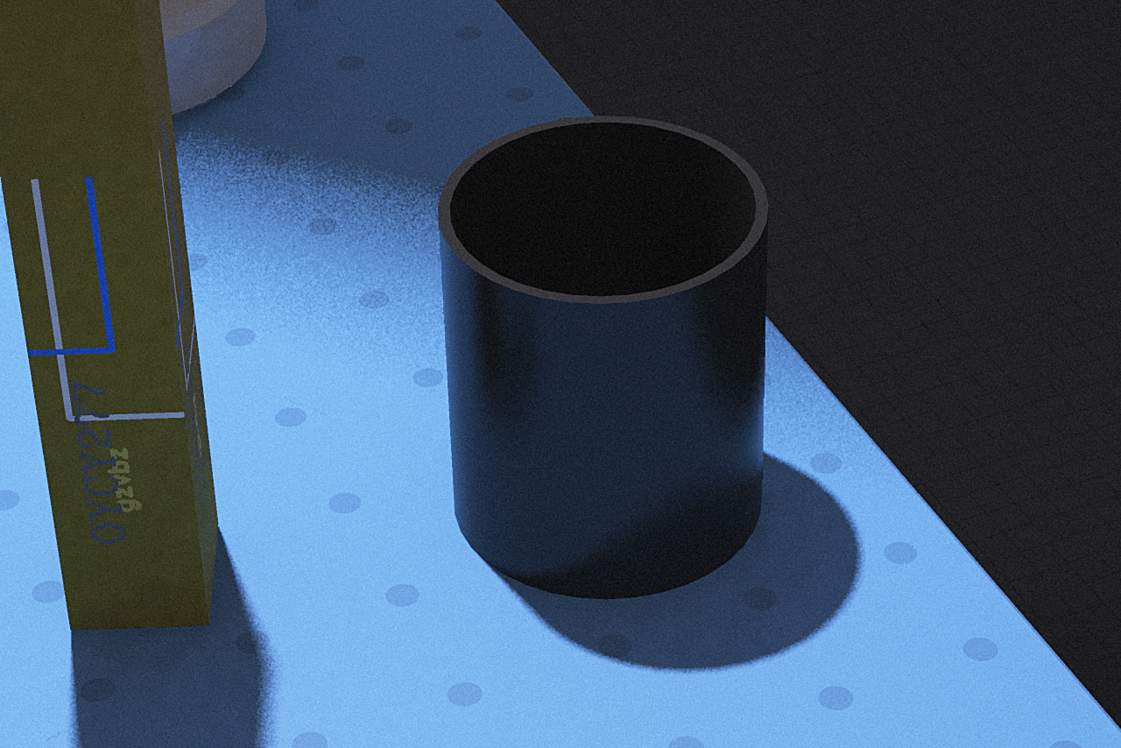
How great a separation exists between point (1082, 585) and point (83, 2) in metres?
1.413

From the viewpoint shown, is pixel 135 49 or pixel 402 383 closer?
pixel 135 49

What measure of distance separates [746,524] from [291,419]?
0.444ft

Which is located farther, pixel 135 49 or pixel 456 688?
pixel 456 688

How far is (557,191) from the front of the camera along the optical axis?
840mm

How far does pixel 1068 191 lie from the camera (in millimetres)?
2382

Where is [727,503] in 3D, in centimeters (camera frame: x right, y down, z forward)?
(4.3, 3.3, 82.2)

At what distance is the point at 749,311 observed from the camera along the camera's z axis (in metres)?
0.794

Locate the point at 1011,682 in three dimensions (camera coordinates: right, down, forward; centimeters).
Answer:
(11.2, 7.7, 79.6)

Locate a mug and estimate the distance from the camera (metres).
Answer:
(605, 387), 0.782 metres

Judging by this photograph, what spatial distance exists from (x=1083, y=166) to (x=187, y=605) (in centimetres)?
168.1

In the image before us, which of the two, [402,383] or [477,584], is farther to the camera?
[402,383]

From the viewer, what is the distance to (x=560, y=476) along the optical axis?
0.801 metres

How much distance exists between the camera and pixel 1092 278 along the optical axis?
229.4 centimetres

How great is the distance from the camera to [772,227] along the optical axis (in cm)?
235.4

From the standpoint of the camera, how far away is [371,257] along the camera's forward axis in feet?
3.105

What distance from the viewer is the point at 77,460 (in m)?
0.784

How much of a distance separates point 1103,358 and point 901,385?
0.144 metres
